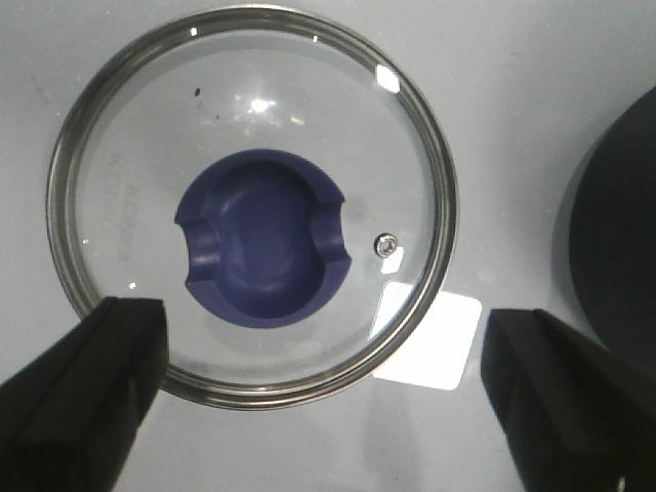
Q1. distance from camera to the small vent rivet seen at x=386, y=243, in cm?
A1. 22.5

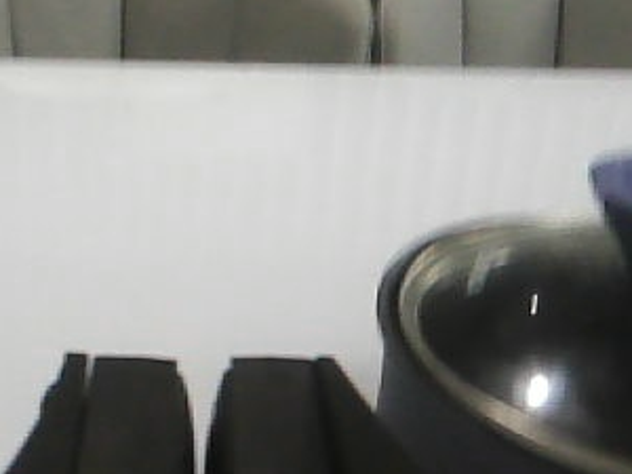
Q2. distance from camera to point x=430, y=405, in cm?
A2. 32.1

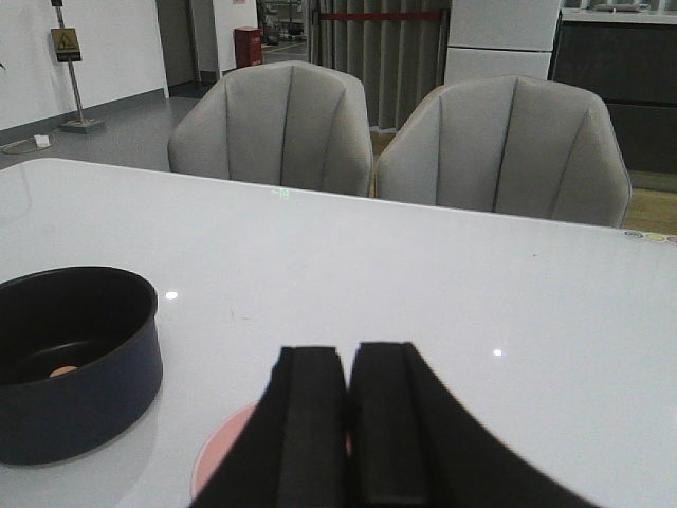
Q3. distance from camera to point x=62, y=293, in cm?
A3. 50.8

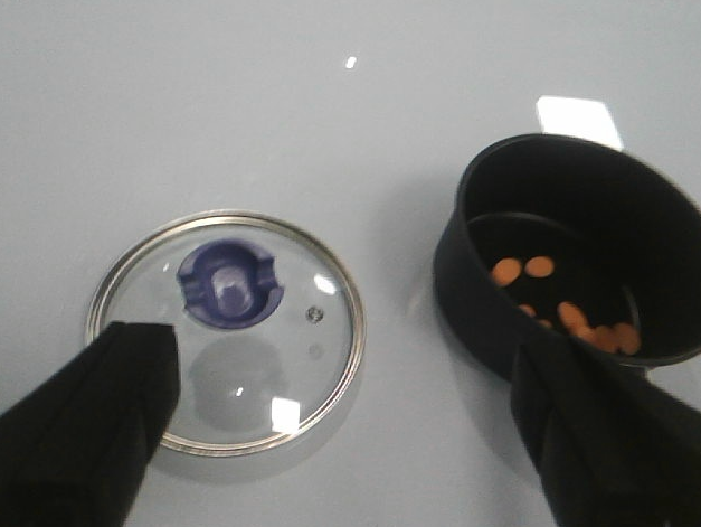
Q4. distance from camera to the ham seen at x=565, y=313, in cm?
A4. 38.5

